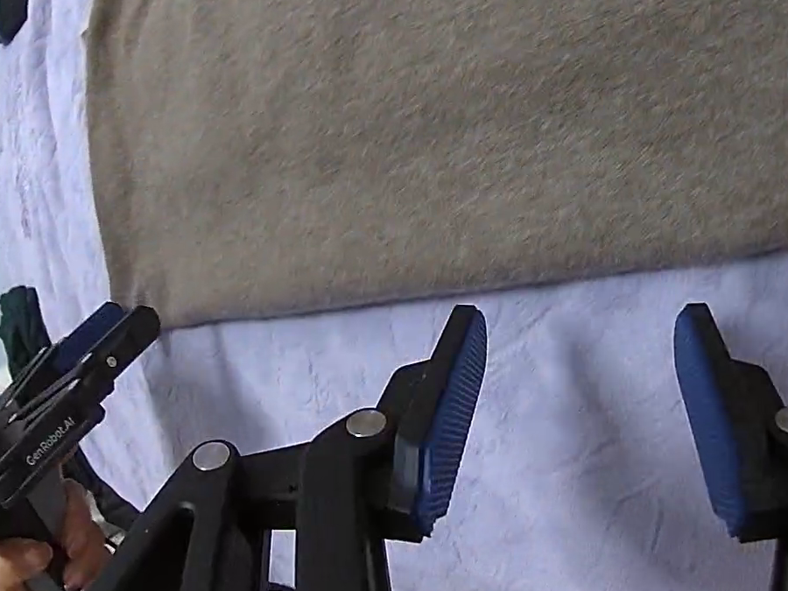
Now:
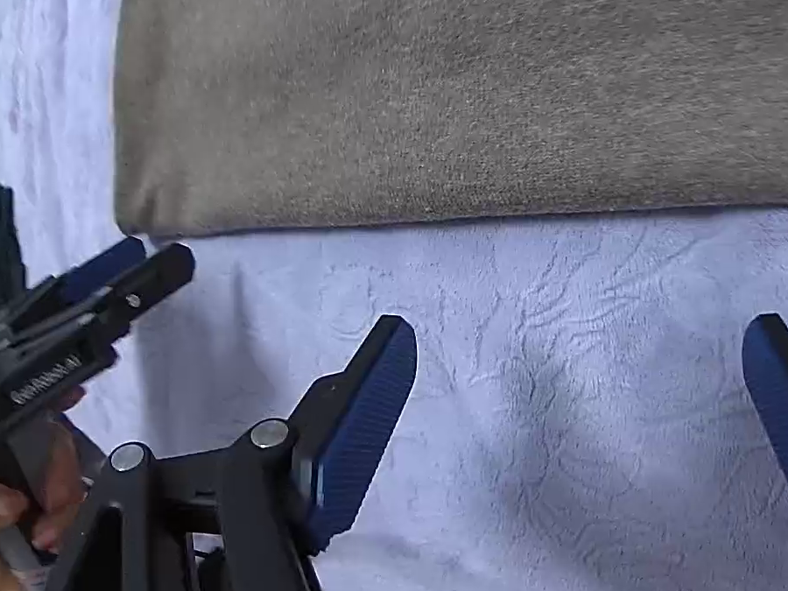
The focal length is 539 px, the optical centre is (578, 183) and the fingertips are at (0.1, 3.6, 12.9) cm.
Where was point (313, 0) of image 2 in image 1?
[222, 124]
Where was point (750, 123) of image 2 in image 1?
[560, 203]
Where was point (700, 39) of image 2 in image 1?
[509, 126]
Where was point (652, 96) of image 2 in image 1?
[474, 188]
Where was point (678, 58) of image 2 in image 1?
[491, 147]
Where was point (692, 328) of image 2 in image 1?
[553, 393]
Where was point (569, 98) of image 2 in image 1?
[410, 197]
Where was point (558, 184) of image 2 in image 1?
[412, 276]
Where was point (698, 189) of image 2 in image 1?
[522, 271]
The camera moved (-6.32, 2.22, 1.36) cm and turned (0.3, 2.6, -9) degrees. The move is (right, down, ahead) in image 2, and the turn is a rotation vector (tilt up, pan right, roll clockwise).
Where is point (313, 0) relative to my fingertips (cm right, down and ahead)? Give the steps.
Same point in image 1: (222, 124)
Lens distortion: too large to triangulate
Depth: about 19.6 cm
Right of the camera: about -11.1 cm
Down from the camera: about -7.6 cm
Offset = (right, down, depth) - fingertips = (-11.1, -7.6, 19.6) - (0.1, 3.6, 12.9) = (-11.2, -11.2, 6.7) cm
Between the fingers? no
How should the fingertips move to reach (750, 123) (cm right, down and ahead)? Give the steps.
Same point in image 1: (560, 203)
Lens distortion: small
With the camera's turn undone = (560, 203) rotated by (-0.3, -2.6, 9) degrees = (532, 201)
Disparity in x = 532 - 750 = -218 px
Pixels from centre = 532 - 578 = -46 px
Depth = (focal length * move right - pixels from centre * move ahead) / disparity = (539 * (-6.32) - (-46) * 1.36) / (-218) = (-3406.48 - (-62.56)) / (-218) = -3343.92 / (-218) = 15.3 cm
Right of the camera: about 5.1 cm
Down from the camera: about -1.8 cm
Offset = (right, down, depth) - fingertips = (5.1, -1.8, 15.3) - (0.1, 3.6, 12.9) = (5.0, -5.4, 2.4) cm
Between the fingers? no
